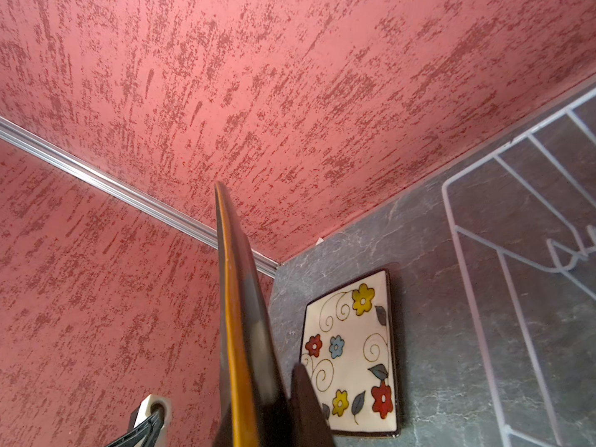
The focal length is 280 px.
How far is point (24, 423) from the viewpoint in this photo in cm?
46.6

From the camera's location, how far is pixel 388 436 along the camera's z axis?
341 mm

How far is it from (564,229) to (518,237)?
38 mm

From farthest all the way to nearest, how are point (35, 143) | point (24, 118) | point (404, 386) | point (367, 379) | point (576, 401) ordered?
1. point (35, 143)
2. point (24, 118)
3. point (367, 379)
4. point (404, 386)
5. point (576, 401)

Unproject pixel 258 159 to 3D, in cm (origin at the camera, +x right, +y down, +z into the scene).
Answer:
(-8.1, -12.0, 55.9)

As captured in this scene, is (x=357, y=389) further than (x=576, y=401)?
Yes

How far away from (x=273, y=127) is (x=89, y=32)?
0.316m

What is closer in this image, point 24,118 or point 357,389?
point 357,389

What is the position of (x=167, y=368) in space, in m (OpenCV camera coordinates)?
(-0.309, 0.320, 0.635)

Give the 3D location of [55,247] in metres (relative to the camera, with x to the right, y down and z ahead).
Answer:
(-0.556, 0.052, 0.588)

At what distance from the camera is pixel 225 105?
1.548ft

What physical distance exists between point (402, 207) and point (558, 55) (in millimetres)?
253

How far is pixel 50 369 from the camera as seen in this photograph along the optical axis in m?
0.512

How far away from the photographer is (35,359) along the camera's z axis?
1.656 ft

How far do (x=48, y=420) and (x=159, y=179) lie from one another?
0.504 meters

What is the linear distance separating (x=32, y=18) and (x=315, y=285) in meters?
0.670

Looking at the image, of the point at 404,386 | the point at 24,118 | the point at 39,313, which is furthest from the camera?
the point at 24,118

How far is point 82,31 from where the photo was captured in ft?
1.315

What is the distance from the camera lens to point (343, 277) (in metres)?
0.568

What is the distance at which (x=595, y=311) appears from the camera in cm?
26.6

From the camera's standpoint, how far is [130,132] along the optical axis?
557 mm

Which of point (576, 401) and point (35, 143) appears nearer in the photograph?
point (576, 401)

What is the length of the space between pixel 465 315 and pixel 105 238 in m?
0.743
